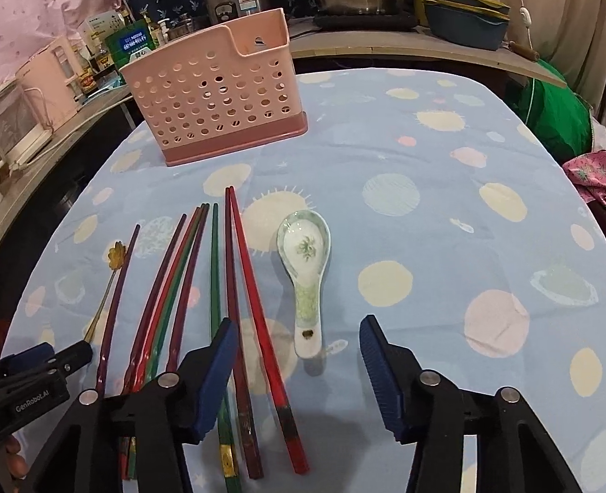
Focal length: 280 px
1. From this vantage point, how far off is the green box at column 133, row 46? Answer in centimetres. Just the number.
50
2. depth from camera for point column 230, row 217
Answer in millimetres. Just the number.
240
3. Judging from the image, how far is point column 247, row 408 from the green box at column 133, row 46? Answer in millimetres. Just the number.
811
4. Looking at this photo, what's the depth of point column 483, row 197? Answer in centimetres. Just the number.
20
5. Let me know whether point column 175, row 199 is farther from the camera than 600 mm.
no
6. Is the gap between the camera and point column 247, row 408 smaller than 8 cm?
no
